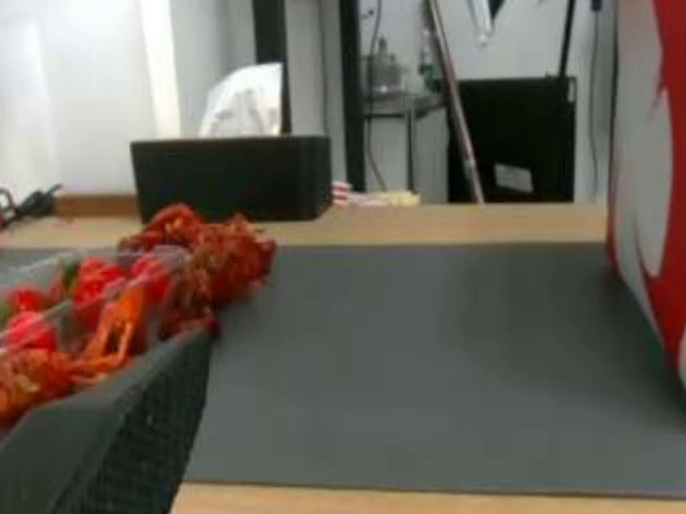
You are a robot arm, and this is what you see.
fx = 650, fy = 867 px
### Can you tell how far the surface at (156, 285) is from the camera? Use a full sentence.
Relative to the camera, the surface at (156, 285) sits at a depth of 48.7 centimetres.

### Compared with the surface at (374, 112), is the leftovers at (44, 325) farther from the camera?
Nope.

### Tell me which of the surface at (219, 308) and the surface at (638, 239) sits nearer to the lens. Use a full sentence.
In this photo, of the surface at (219, 308) and the surface at (638, 239), the one closer to the camera is the surface at (638, 239).

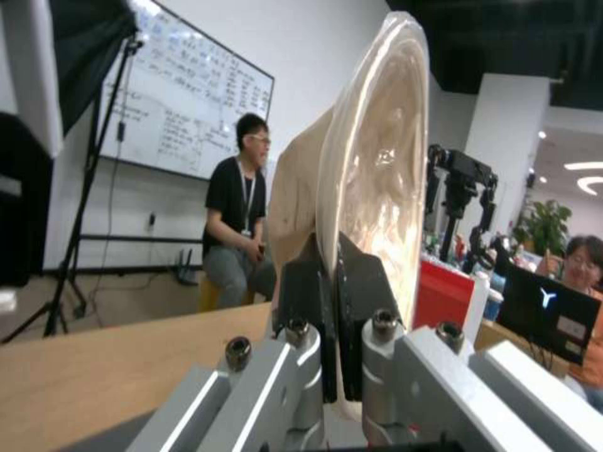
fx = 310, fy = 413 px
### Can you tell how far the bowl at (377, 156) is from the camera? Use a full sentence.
Relative to the camera, the bowl at (377, 156) sits at a depth of 19.6 centimetres.

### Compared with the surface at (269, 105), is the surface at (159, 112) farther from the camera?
Nope.

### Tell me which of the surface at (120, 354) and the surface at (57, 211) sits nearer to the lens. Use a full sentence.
In this photo, of the surface at (120, 354) and the surface at (57, 211), the one closer to the camera is the surface at (120, 354).

